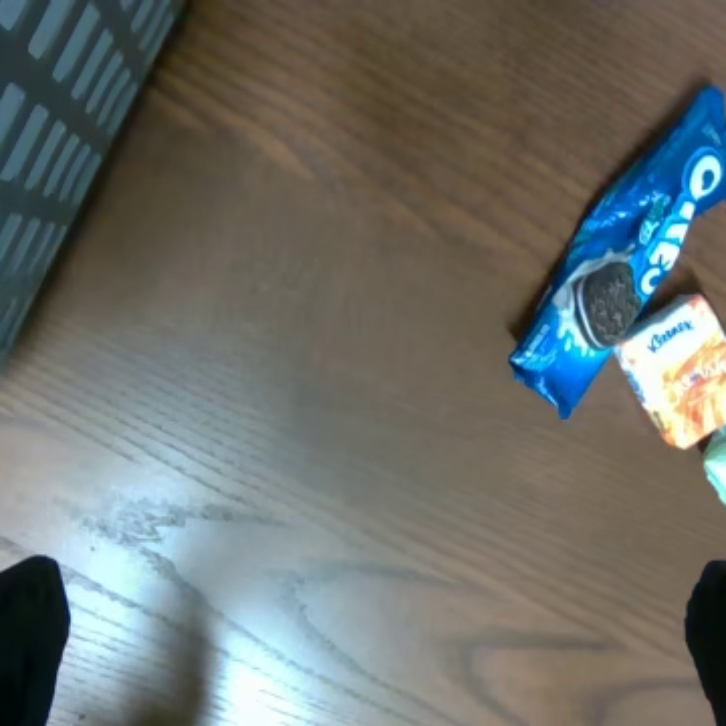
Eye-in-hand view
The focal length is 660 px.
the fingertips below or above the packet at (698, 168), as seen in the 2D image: below
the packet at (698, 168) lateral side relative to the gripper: right
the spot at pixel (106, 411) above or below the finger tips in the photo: above
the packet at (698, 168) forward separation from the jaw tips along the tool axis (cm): 28.2
